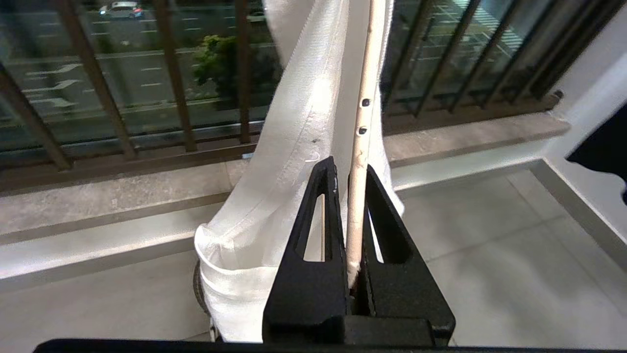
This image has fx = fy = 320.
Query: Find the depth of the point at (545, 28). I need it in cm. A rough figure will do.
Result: About 87 centimeters from the camera.
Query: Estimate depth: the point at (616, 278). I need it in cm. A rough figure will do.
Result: About 107 centimeters.
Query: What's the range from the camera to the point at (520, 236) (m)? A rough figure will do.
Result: I'd estimate 1.12 meters.
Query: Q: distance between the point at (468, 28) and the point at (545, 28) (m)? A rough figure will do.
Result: Best guess: 0.28 meters.
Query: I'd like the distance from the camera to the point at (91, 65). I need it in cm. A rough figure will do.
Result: 54 centimeters.
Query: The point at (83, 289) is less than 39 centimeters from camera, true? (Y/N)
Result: N
